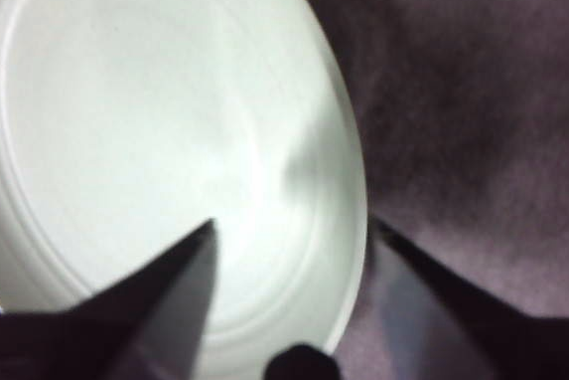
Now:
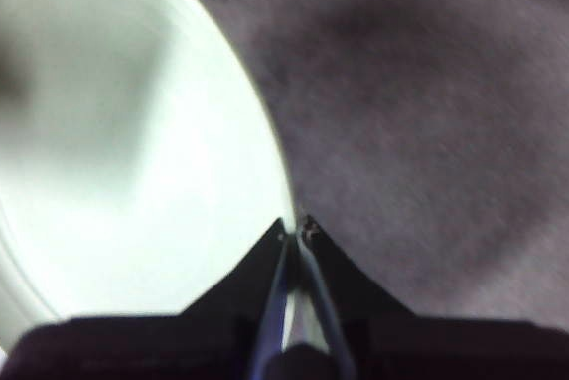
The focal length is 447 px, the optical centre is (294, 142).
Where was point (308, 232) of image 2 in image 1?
on the gripper
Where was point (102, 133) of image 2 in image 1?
out of view
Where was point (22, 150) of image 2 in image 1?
out of view
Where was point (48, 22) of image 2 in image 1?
out of view
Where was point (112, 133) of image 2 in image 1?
out of view
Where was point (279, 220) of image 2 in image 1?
on the gripper
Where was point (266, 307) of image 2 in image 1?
on the gripper
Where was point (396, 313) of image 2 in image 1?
on the gripper
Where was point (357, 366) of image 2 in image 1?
on the gripper
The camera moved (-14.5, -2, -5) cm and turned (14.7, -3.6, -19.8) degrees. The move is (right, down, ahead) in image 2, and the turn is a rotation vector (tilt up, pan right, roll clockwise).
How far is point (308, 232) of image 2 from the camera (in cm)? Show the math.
Same point in image 1: it moves with the camera, so can't triangulate
Depth by eye ~ 11.8 cm
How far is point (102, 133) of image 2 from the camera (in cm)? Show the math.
Same point in image 1: out of view, so can't triangulate
Depth by eye ~ 17.9 cm
